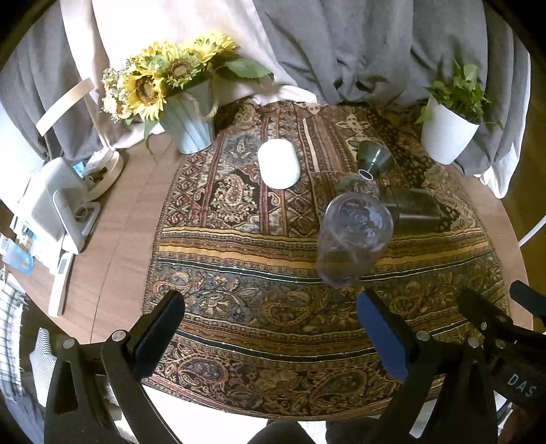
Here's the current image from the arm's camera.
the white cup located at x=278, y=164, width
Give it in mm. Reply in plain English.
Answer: The white cup located at x=278, y=164 measures 65 millimetres across.
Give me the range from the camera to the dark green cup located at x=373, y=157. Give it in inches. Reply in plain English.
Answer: The dark green cup located at x=373, y=157 has a depth from the camera of 12.6 inches.
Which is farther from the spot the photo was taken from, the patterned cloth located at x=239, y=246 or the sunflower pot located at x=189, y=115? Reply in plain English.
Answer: Of the patterned cloth located at x=239, y=246 and the sunflower pot located at x=189, y=115, the one sitting further away is the sunflower pot.
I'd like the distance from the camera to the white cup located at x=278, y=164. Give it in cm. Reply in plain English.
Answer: The white cup located at x=278, y=164 is at a depth of 32.0 centimetres.
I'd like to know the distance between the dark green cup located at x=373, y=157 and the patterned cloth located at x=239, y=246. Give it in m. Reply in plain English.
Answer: Straight-line distance, the dark green cup located at x=373, y=157 to the patterned cloth located at x=239, y=246: 0.273 metres.
